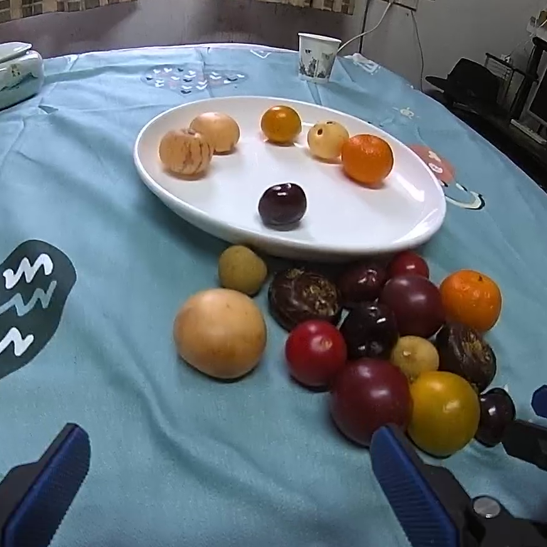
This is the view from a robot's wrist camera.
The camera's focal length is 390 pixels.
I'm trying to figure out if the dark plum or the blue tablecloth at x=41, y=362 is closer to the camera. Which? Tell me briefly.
I'd say the blue tablecloth.
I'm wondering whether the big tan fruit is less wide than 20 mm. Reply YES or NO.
NO.
